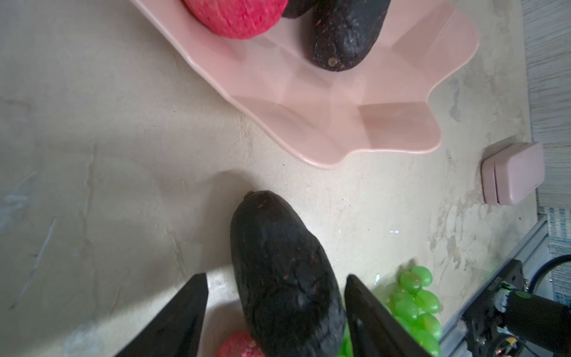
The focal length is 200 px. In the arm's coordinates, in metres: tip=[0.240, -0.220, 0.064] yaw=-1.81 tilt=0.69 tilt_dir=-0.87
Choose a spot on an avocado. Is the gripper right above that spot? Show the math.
Avocado: pixel (271, 247)
Spot straight below the gripper: (273, 287)
Gap right in the picture: about 0.002 m
Gap up in the picture: about 0.016 m
Picture right, in the arm's axes = (cos(yaw), sin(yaw)) = (cos(-1.81), sin(-1.81)) = (-0.237, -0.972)
Picture up, in the arm's axes = (-sin(yaw), cos(yaw)) = (0.972, -0.237)
Move = gap right * picture right + gap up * picture up = 0.002 * (-0.237, -0.972) + 0.016 * (0.972, -0.237) = (0.015, -0.006) m
Target = tip + move = (0.240, -0.220) + (0.015, -0.006) = (0.255, -0.226) m
Distance to move = sqrt(0.015^2 + (-0.006)^2) = 0.016 m
Lined up (within 0.02 m)? 0.016 < 0.02, so yes
